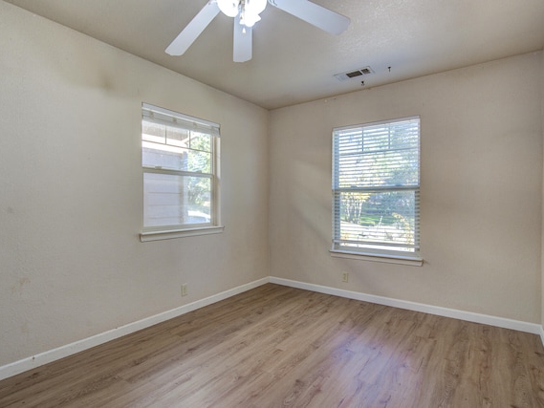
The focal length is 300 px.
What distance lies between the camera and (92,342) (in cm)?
252

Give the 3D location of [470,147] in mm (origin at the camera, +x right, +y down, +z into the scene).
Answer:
(2000, -567, 3055)

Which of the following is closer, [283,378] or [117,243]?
[283,378]

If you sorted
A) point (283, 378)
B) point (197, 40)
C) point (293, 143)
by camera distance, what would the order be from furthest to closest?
1. point (293, 143)
2. point (197, 40)
3. point (283, 378)

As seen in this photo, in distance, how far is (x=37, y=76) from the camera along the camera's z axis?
7.33 feet

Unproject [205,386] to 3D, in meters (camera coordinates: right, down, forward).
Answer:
(-0.44, 1.21, 2.00)

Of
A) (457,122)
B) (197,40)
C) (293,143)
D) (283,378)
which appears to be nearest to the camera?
(283,378)

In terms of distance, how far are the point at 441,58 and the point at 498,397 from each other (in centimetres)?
278

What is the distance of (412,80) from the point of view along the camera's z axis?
3370mm

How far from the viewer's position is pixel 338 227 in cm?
396

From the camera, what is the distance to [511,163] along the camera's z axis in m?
2.88

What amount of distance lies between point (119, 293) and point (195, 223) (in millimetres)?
1098

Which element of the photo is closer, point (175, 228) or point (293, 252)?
point (175, 228)

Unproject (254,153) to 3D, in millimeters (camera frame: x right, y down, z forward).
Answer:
(-245, -718, 4283)

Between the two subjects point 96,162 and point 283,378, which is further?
point 96,162

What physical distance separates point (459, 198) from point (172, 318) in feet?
10.5

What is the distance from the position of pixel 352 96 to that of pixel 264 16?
191cm

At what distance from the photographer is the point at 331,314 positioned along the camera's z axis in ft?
10.8

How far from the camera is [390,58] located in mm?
2878

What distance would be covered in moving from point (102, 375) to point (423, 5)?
343cm

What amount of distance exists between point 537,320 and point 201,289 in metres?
3.33

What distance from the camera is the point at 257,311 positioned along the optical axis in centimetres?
335

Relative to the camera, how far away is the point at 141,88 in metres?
2.88
